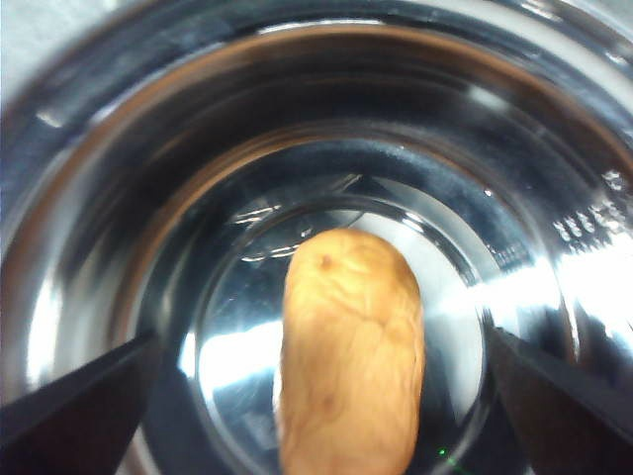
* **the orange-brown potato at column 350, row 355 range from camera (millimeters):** 138
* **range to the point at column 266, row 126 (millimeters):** 172
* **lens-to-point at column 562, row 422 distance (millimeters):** 82
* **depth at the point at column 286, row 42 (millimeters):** 138
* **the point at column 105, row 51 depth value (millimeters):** 123
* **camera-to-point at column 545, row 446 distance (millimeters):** 88
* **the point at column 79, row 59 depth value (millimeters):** 121
